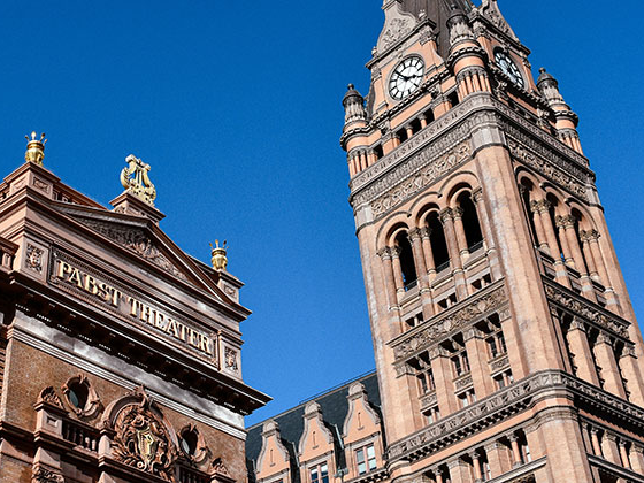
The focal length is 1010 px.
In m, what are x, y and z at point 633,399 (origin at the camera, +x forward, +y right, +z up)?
(62.15, 19.06, -9.69)

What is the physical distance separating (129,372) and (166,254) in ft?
17.8

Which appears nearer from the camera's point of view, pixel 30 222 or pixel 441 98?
pixel 30 222

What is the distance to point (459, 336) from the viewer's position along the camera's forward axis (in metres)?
62.8

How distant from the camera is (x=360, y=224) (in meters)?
73.4

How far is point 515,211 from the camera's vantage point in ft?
208

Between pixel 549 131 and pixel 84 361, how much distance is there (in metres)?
51.4

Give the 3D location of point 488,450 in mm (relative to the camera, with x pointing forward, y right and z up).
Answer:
(56729, 9295, -11674)

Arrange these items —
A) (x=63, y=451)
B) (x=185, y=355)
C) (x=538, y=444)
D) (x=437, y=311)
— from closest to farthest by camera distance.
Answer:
(x=63, y=451) < (x=185, y=355) < (x=538, y=444) < (x=437, y=311)

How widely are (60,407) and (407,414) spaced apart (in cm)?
3713

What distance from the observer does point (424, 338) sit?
64.4 metres

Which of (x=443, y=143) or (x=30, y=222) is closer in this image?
(x=30, y=222)

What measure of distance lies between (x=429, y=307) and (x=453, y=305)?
2.47 meters

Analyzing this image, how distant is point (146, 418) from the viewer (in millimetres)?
31385

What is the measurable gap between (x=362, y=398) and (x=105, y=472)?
42874 mm

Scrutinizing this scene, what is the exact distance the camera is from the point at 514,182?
65.3m

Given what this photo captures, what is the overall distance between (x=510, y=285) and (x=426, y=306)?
7.10 metres

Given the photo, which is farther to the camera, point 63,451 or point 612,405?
point 612,405

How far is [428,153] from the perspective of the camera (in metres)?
71.0

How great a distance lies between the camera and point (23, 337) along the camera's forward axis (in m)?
28.5

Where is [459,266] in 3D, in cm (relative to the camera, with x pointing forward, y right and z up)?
(6513, 883, -159)

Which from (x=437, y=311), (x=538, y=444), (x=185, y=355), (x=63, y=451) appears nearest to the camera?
(x=63, y=451)

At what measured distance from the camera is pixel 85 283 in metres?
31.3
